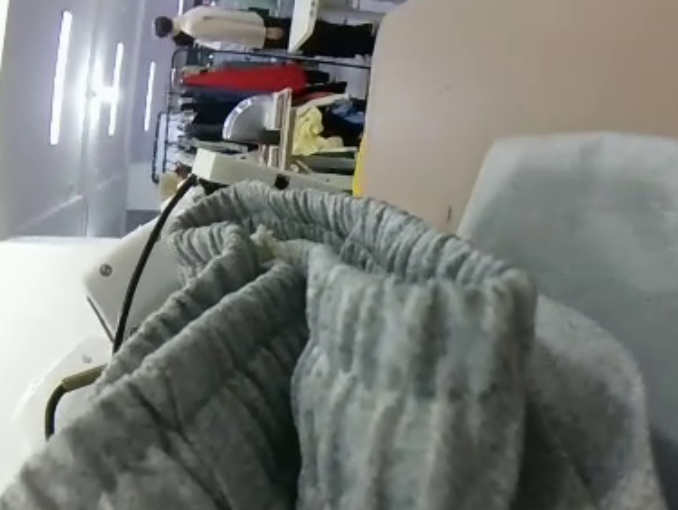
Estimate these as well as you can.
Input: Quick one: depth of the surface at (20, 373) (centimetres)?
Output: 393.6 cm
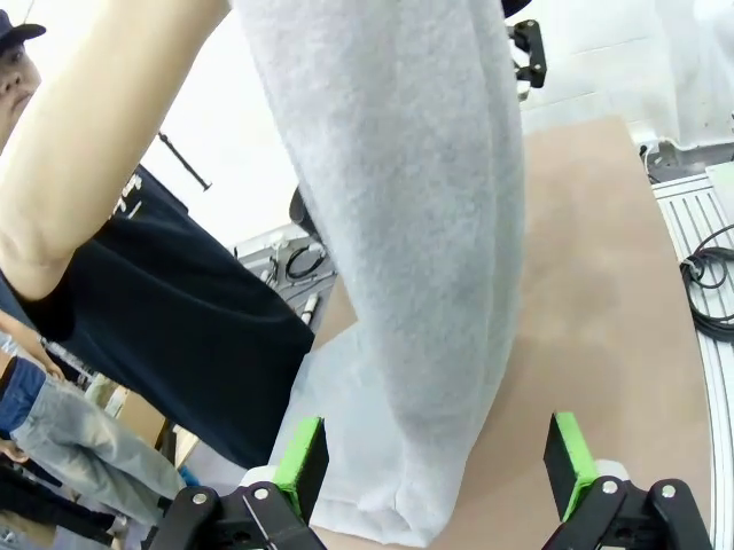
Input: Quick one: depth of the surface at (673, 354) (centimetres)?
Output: 37.0 cm
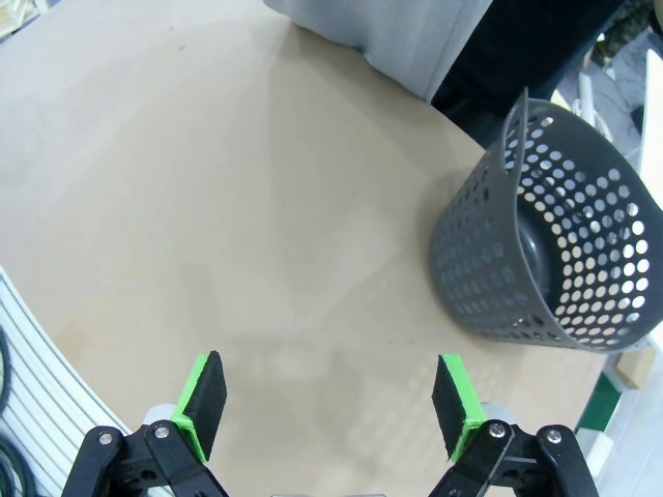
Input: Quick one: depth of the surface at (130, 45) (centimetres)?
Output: 46.7 cm
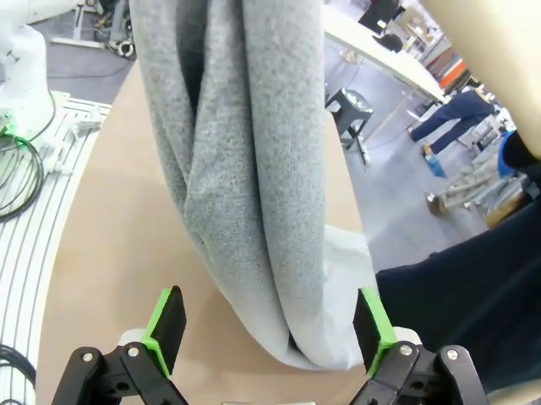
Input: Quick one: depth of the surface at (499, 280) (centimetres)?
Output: 38.7 cm
